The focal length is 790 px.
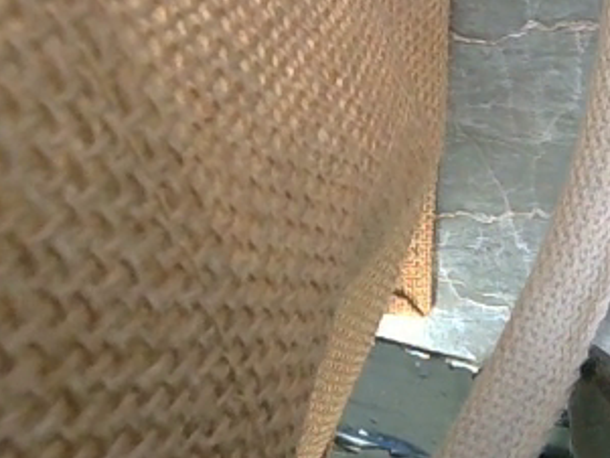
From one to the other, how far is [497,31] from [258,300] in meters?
0.188

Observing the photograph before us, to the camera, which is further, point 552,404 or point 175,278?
point 552,404

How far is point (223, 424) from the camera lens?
0.089 meters

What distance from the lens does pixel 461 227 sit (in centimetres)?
29.8

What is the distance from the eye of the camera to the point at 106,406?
0.074m

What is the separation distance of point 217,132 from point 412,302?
0.239 meters

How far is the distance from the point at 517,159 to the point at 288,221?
0.184m

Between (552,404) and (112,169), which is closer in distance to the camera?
(112,169)

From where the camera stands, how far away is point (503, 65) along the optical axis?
261 millimetres

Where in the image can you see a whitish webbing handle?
(586, 199)

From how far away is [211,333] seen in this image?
3.49 inches

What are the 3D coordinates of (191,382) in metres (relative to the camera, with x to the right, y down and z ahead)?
(-0.012, 0.016, 0.085)

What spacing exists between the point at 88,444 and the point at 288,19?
7.1 centimetres

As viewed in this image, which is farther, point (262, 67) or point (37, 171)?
point (262, 67)

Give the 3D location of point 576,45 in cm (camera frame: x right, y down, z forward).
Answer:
(8.6, -5.9, 24.6)

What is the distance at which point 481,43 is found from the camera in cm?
26.2

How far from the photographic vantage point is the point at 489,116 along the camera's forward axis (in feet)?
0.893

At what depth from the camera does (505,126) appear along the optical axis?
0.888 feet
